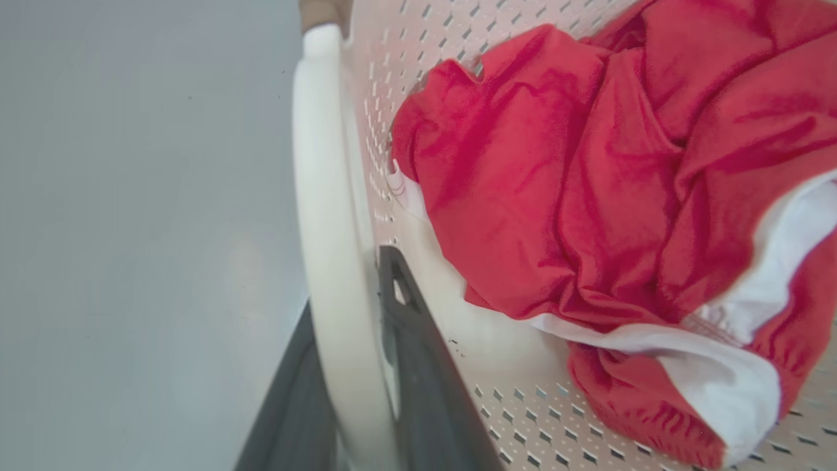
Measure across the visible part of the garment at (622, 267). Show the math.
Physical size ~ 18.7 cm
Edges: (622, 15), (622, 431)
Apparent size = 431 - 15 = 416 px
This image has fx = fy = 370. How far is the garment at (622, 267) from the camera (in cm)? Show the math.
Depth = focal length * physical size / apparent size = 370 * 18.7 / 416 = 16.6 cm
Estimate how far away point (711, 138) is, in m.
0.143
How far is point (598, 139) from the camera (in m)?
0.168
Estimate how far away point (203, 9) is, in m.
0.434
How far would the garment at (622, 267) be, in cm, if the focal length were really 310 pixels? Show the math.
Depth = focal length * physical size / apparent size = 310 * 18.7 / 416 = 13.9 cm
